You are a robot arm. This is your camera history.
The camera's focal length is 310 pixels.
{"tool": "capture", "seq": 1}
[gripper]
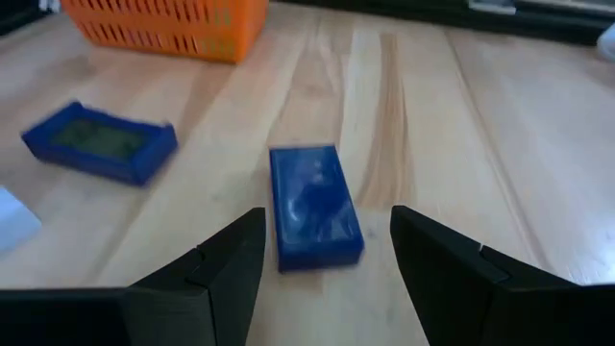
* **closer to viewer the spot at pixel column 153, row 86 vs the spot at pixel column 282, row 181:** The spot at pixel column 282, row 181.
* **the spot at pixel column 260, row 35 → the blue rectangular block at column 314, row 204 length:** 0.215 m.
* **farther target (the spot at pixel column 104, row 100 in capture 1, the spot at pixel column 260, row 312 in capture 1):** The spot at pixel column 104, row 100 in capture 1.
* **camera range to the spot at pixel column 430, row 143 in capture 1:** 0.198 m.
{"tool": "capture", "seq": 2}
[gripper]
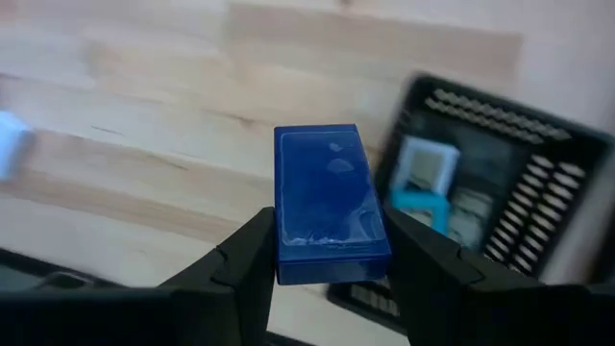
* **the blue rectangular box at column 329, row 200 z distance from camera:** 0.102 m.
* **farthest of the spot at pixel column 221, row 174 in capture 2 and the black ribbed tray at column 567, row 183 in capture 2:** The spot at pixel column 221, row 174 in capture 2.
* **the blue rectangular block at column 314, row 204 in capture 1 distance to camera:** 0.136 m.
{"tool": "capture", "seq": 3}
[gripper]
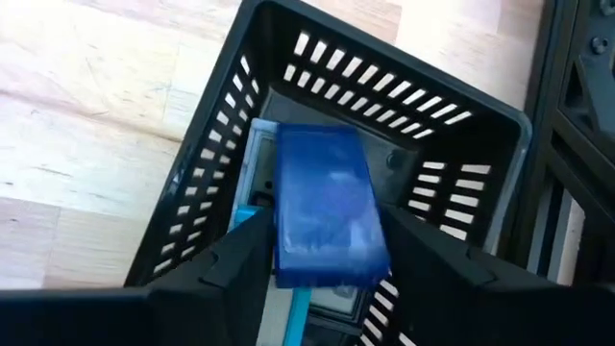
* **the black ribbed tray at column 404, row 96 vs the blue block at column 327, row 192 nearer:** The blue block.
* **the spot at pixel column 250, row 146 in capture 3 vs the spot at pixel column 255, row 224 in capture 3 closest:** The spot at pixel column 255, row 224 in capture 3.
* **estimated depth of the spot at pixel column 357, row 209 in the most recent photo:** 0.102 m.
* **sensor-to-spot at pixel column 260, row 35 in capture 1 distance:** 0.292 m.
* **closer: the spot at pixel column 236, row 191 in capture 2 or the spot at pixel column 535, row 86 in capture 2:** The spot at pixel column 535, row 86 in capture 2.
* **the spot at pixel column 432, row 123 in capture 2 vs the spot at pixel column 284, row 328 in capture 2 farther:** The spot at pixel column 284, row 328 in capture 2.
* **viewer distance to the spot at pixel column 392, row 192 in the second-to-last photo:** 0.221 m.
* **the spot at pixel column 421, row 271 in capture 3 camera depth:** 0.081 m.
